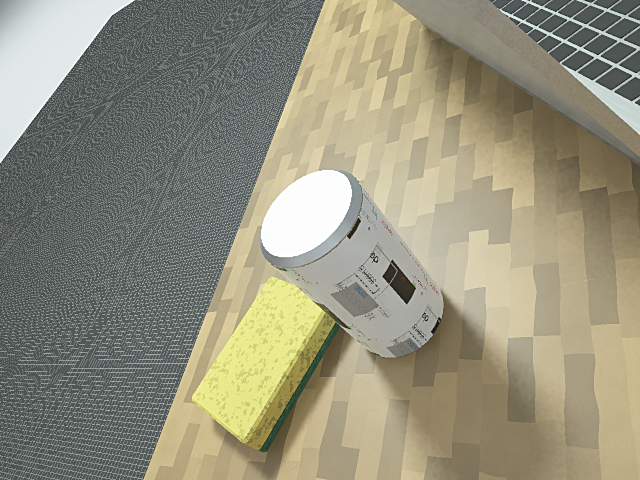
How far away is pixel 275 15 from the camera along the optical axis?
9.332 ft

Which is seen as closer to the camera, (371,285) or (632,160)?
(371,285)

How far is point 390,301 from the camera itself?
287mm

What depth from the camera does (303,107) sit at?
1.950 ft

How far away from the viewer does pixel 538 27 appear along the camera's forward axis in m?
0.428

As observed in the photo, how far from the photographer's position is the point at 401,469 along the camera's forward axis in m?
0.289

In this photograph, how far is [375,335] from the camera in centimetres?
30.6

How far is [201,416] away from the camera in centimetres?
39.8

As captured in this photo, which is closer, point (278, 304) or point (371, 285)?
point (371, 285)

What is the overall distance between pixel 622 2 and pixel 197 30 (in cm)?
353.7

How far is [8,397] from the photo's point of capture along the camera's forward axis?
2011 millimetres

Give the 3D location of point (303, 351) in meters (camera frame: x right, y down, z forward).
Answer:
(-0.012, 0.078, 0.351)

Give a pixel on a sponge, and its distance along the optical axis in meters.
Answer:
(266,364), 0.358 meters

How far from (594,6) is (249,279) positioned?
1.208ft

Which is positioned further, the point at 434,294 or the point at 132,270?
the point at 132,270

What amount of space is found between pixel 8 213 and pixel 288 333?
374.5 centimetres

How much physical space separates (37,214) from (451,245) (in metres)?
3.305

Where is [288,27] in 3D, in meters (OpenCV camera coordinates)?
(-0.165, -1.114, 2.639)
